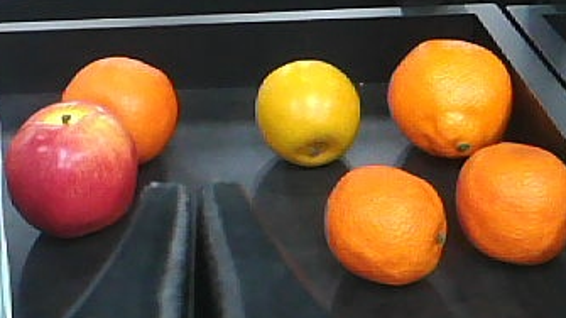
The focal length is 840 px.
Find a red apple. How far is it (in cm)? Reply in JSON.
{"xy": [73, 159], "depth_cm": 57.2}
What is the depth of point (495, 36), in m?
0.725
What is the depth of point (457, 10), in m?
0.782
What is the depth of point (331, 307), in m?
0.522
